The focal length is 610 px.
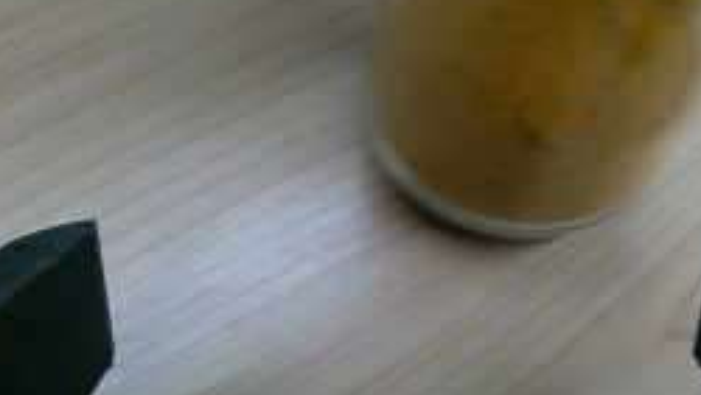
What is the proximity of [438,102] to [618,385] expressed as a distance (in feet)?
0.268

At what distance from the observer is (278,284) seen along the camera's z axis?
0.158 metres

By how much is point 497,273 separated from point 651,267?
1.67 inches

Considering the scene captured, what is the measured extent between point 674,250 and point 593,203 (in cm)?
3.0

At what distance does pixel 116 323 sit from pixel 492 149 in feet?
0.335

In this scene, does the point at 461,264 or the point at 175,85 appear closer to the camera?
the point at 461,264

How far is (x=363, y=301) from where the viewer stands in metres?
0.157

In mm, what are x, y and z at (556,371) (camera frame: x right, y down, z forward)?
(51, 43, 150)

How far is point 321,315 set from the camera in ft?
0.505

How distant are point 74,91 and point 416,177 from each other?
109 millimetres

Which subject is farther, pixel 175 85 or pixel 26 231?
pixel 175 85

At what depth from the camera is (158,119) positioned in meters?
0.183

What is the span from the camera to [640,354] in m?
0.153

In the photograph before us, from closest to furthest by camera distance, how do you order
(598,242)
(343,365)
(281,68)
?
1. (343,365)
2. (598,242)
3. (281,68)

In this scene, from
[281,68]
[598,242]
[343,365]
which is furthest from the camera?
[281,68]

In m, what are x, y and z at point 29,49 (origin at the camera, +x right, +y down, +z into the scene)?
(-0.104, -0.048, 0.195)

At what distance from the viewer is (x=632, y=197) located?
0.562ft

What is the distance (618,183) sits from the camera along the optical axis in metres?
0.157

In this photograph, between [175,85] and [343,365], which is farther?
[175,85]

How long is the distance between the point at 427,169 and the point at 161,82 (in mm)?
90

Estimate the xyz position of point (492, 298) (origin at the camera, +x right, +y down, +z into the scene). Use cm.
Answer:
(3.7, 2.6, 15.9)

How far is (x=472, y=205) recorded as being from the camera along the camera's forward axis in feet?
0.524

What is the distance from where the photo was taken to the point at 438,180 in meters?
0.160
